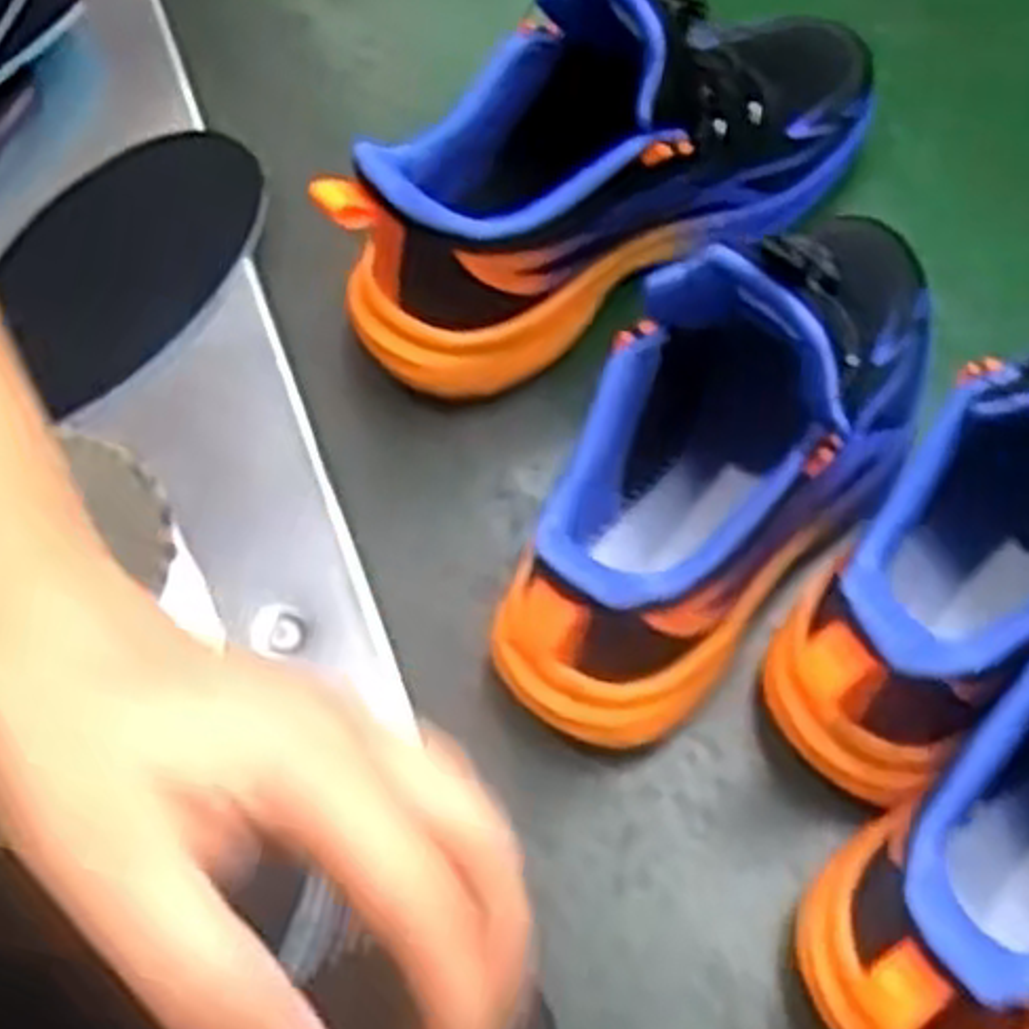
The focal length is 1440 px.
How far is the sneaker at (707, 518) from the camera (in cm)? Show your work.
Opposite edges: (849, 215), (581, 747)
Real size parallel to the image plane ≈ 20.6 cm
Size in the image = √((849 − 581)² + (747 − 215)²) = 596 px
Distance = focal length × real size ÷ size in the image = 1440 × 20.6 ÷ 596 = 49.8 cm
